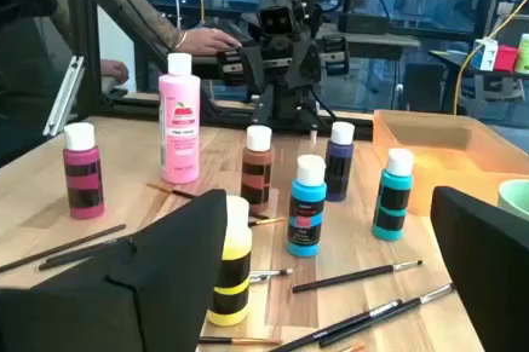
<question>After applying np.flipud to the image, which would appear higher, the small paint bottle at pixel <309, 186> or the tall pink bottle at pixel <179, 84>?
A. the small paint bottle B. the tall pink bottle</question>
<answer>A</answer>
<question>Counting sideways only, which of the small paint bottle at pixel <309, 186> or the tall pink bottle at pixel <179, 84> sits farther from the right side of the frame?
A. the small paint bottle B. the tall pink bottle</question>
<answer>B</answer>
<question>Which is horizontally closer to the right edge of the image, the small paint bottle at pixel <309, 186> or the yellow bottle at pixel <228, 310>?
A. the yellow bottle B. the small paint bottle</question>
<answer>B</answer>
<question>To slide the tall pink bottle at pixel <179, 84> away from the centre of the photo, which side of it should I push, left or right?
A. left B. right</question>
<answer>B</answer>
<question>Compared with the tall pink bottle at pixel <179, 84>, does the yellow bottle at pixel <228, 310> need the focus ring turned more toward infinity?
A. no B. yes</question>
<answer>A</answer>
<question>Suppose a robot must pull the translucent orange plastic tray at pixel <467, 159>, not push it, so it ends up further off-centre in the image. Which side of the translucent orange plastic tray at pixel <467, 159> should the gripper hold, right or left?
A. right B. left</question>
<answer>A</answer>
